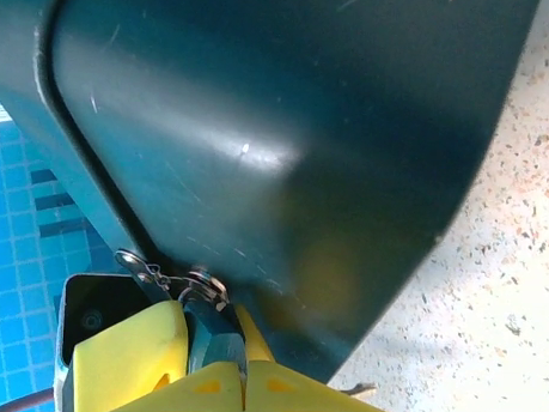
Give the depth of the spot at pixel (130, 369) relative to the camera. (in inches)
4.2in

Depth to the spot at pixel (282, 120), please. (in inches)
2.5in

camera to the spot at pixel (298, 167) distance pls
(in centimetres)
6.6cm

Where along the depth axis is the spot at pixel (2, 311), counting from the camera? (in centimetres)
63.4cm

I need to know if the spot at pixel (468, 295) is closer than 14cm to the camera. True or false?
false

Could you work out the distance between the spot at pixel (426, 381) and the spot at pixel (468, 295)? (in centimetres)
7.9cm

